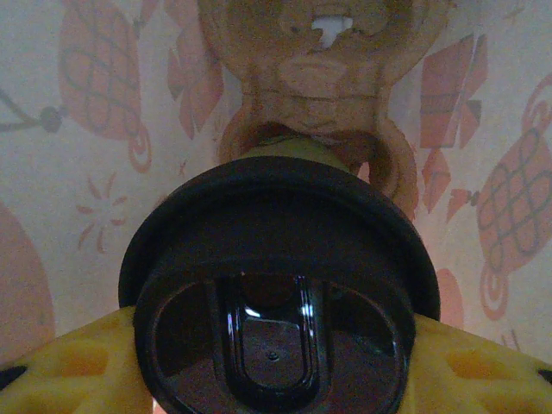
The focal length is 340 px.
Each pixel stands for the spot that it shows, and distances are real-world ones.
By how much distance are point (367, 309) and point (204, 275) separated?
35 millimetres

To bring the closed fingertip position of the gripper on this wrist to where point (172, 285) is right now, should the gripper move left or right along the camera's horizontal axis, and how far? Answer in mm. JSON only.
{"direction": "left", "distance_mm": 22}

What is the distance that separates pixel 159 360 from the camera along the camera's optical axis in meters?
0.08

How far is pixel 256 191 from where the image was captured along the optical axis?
8.0 centimetres

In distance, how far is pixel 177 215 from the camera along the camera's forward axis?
0.268 ft

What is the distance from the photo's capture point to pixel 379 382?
7.6 cm

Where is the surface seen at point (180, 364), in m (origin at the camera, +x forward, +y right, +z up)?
(0.079, -0.023, -0.038)

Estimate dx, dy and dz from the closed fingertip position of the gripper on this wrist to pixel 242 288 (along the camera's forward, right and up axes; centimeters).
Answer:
(-1.3, -0.9, 1.5)

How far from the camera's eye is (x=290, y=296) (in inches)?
3.10

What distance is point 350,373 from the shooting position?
7.8 cm

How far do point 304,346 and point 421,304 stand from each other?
34 millimetres

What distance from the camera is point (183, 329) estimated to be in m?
0.08

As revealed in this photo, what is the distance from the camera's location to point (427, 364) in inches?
2.86

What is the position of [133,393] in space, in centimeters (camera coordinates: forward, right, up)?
(7.8, -3.4, -4.4)

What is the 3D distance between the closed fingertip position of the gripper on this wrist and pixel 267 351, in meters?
0.01

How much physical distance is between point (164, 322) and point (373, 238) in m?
0.05

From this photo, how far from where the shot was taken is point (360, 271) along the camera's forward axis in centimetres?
6.6

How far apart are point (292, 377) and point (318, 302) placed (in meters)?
0.02

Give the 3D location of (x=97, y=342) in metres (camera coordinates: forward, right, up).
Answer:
(0.073, -0.040, -0.030)

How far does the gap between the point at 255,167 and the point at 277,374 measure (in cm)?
5.2

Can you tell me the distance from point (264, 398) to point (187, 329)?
0.03 meters
